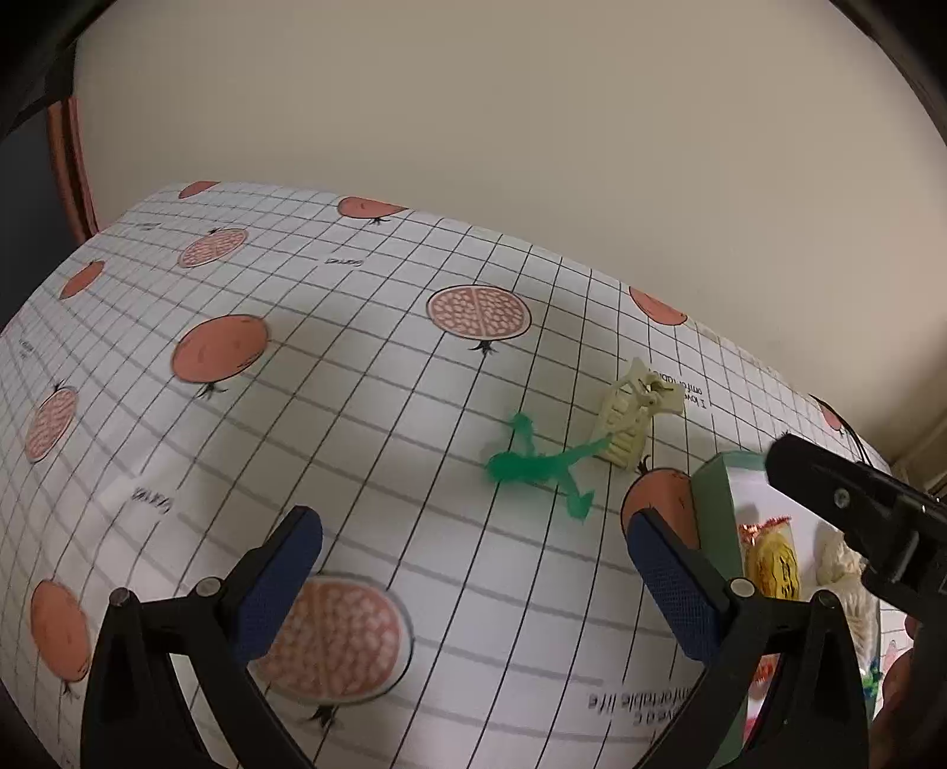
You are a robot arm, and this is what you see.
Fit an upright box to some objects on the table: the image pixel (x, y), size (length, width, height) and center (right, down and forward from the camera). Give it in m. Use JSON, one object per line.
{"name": "green rubber toy", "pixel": [529, 466], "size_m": [0.055, 0.040, 0.017], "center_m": [0.038, 0.037, 0.171]}

